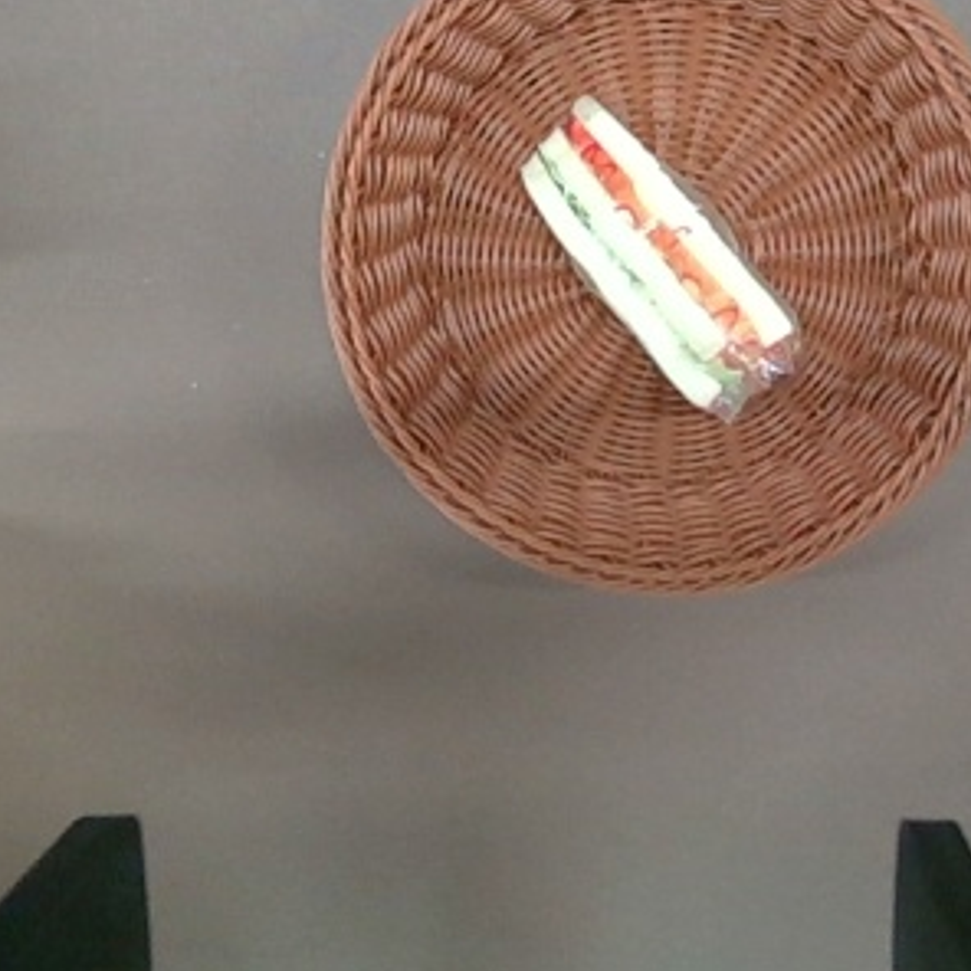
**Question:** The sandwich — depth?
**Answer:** approximately 49.3 centimetres

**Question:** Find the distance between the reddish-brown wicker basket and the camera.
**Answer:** approximately 57.9 centimetres

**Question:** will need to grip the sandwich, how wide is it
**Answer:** approximately 5.1 centimetres

